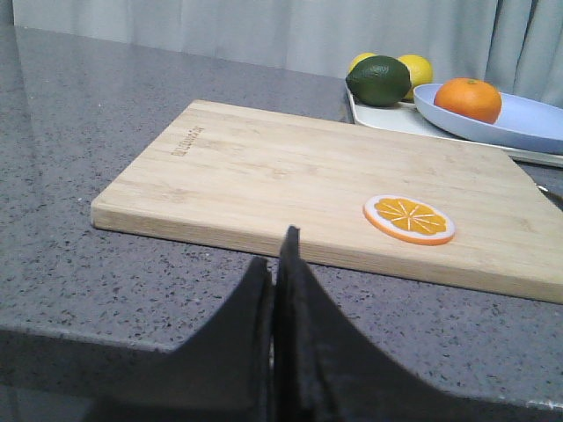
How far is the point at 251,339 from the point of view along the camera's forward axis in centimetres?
7.4

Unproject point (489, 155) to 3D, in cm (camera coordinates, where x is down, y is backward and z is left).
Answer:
(-3.7, -43.9, -20.9)

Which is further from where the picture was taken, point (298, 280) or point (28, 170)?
point (28, 170)

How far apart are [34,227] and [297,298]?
0.22 metres

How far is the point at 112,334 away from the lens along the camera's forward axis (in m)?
0.19

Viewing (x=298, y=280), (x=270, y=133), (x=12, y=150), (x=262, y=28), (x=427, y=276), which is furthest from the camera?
(x=262, y=28)

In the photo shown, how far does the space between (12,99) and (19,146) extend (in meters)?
0.13

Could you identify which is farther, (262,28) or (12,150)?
(262,28)

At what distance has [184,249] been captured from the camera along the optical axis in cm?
25.3

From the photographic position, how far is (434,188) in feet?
1.12

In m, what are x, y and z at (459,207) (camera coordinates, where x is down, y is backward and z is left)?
(0.011, -0.318, -0.130)

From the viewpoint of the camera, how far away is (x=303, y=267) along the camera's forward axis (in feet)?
0.34

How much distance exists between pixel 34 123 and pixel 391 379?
41.3cm

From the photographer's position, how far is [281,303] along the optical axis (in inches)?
4.21

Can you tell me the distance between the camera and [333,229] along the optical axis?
0.27m

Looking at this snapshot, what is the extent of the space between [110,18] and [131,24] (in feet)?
0.12

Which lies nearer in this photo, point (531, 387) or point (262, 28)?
point (531, 387)

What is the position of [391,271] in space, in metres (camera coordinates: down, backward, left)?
(0.047, -0.255, -0.065)

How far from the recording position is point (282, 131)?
1.360 feet

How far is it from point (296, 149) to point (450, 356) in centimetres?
21.7

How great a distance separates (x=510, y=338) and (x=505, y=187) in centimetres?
17.5

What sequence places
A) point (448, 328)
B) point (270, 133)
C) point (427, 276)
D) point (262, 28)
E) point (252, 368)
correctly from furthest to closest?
point (262, 28)
point (270, 133)
point (427, 276)
point (448, 328)
point (252, 368)

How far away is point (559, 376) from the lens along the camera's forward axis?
0.675 feet
